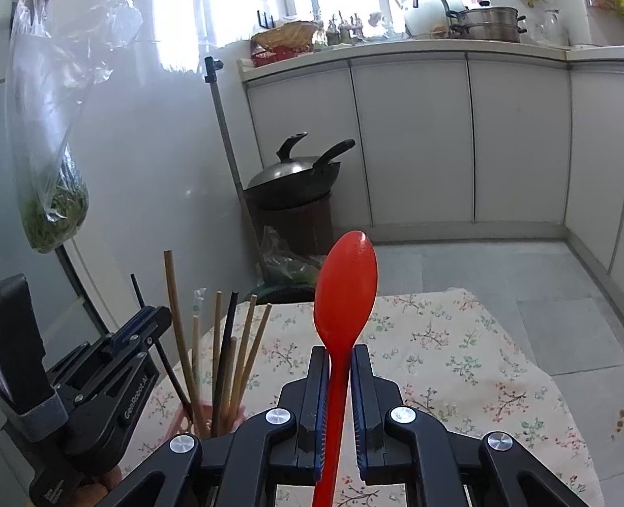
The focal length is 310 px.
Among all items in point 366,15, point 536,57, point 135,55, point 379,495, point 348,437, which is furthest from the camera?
point 366,15

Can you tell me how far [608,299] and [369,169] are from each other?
96.8 centimetres

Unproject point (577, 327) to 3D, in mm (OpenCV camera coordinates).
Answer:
(738, 194, 623)

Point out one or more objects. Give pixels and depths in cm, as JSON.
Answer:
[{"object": "red spoon", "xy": [344, 294], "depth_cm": 11.7}, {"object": "flowered cloth", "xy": [466, 355], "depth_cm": 36.5}]

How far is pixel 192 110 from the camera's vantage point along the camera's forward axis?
79.0 cm

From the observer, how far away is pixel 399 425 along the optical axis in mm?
64

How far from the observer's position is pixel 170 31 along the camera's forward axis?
641mm

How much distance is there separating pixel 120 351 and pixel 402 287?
0.919 metres

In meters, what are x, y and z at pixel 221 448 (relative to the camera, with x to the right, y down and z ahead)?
(-0.023, 0.047, 0.064)

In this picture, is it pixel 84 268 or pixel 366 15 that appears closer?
pixel 84 268

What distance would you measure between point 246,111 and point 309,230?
1.719 feet

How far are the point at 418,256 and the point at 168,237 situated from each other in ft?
2.802

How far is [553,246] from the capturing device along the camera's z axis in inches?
38.50

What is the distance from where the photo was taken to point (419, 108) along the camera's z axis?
0.942 meters

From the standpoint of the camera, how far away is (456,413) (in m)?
0.301

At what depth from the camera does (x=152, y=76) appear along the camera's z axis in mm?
618

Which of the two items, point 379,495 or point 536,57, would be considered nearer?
point 379,495

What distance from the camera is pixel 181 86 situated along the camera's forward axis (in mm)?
728
